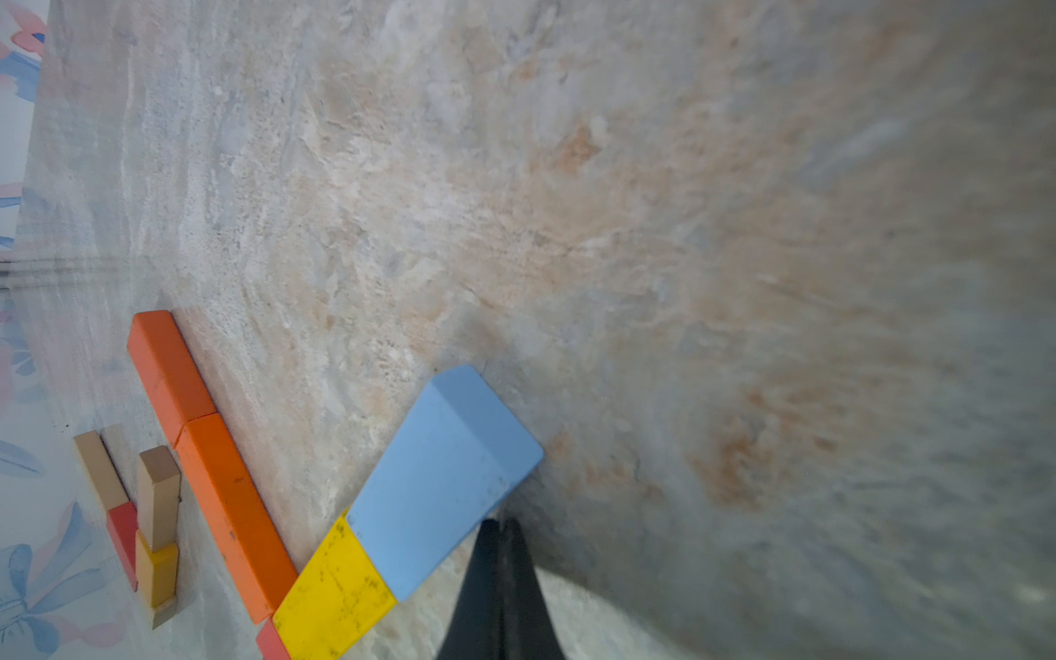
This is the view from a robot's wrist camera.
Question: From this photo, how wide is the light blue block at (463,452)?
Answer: approximately 28mm

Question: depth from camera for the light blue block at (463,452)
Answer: approximately 83mm

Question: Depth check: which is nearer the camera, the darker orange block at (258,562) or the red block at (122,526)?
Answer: the darker orange block

